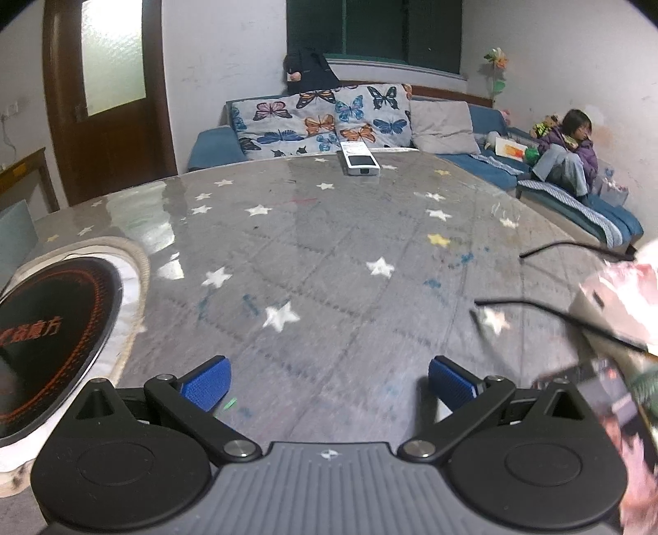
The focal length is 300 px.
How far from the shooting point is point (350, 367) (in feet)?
0.523

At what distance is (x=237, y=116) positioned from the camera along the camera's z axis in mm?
1497

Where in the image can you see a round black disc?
[54,342]

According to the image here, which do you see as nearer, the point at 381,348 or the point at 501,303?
the point at 381,348

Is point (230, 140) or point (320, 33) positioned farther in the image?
point (320, 33)

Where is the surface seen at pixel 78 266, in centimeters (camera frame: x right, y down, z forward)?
(-26.8, -1.8, 24.6)

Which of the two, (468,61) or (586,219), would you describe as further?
(468,61)

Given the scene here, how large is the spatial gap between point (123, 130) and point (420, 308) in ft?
7.603

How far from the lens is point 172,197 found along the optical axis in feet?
1.210

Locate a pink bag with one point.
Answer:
(625, 301)

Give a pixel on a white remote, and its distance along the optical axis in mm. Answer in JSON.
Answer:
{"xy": [359, 161], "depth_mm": 420}

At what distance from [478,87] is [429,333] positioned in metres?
3.446

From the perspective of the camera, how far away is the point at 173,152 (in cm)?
164.5

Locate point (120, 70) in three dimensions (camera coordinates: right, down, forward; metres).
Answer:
(-1.444, -1.474, 1.351)

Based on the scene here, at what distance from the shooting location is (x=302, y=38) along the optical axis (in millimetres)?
1988

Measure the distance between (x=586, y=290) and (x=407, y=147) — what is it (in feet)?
6.502

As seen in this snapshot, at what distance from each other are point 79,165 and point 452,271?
242.0 centimetres

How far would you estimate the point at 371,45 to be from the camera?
2216 millimetres

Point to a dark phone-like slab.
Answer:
[596, 383]

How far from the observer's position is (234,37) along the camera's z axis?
135.7 centimetres

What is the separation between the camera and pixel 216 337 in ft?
0.577
